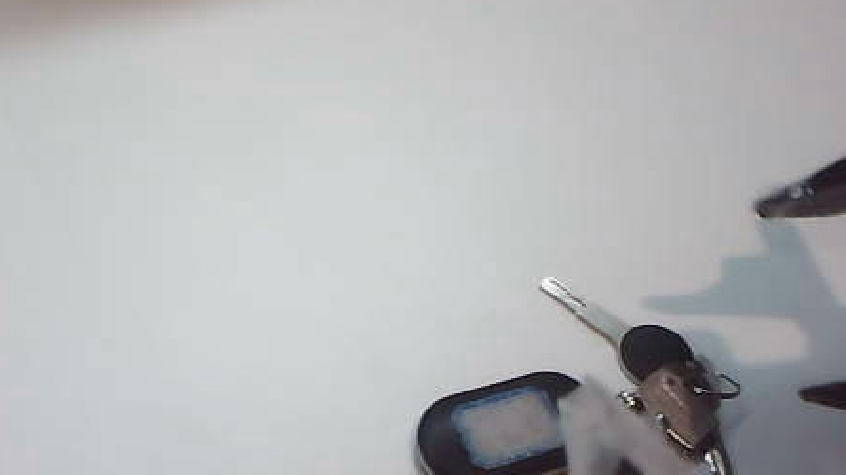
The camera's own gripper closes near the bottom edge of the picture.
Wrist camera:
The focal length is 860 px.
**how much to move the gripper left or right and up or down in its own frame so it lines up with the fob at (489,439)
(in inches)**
Right 2.5 in, down 6.5 in

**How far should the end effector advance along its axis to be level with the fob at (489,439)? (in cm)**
Approximately 14.9 cm

